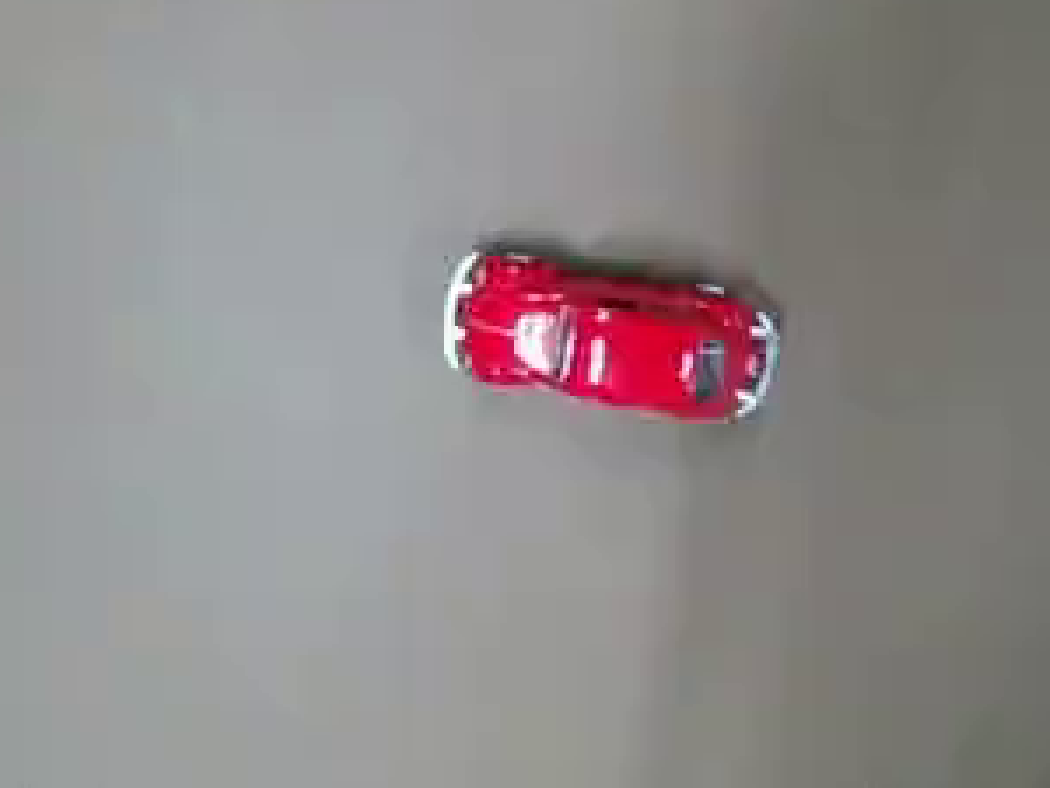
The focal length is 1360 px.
Side to side, the width of the red car is about 4 centimetres.
Judging by eye, the red car is 47 centimetres from the camera.
The overall length of the red car works out to 12 centimetres.
